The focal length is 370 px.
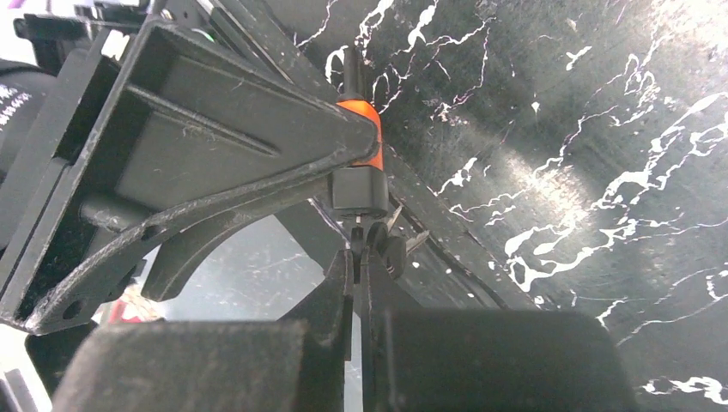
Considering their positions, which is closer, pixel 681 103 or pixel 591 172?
pixel 681 103

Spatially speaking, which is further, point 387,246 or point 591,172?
point 591,172

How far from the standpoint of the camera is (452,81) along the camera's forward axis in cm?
26.3

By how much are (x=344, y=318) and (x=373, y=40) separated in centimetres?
25.5

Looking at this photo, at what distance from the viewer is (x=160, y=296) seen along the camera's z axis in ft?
0.56

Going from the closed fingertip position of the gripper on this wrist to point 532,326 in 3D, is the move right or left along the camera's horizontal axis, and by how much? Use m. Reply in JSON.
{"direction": "right", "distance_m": 0.023}

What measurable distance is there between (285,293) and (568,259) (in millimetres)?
302

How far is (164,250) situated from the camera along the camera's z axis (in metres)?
0.17

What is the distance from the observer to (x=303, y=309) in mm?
86

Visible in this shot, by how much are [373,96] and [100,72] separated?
20.7cm

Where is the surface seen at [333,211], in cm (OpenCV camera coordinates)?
(-1.1, 0.1, 13.7)

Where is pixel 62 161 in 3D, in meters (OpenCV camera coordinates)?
(-0.088, -0.014, 0.107)

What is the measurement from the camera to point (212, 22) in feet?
1.21

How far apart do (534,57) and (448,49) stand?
0.06 metres

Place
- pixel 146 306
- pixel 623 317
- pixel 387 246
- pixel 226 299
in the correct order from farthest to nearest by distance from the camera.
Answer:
pixel 146 306 → pixel 226 299 → pixel 623 317 → pixel 387 246

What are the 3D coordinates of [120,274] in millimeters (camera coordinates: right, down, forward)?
(-80, 21, 121)

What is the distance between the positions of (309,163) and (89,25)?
0.24 meters

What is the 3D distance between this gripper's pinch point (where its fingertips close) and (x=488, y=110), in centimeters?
16.6

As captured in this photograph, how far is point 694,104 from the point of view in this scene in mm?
199

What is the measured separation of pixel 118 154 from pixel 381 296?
94 millimetres

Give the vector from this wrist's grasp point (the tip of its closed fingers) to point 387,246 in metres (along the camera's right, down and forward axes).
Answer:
(0.017, -0.002, 0.005)

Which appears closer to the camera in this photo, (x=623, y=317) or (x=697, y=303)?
(x=697, y=303)

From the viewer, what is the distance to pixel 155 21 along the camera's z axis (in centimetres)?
11.4

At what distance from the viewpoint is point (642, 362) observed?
254 mm

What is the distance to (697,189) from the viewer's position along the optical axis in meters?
0.21

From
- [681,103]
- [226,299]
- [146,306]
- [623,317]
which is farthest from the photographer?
[146,306]

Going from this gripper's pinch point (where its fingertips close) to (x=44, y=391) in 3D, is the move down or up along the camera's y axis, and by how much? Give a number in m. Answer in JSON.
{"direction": "down", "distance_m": 0.049}
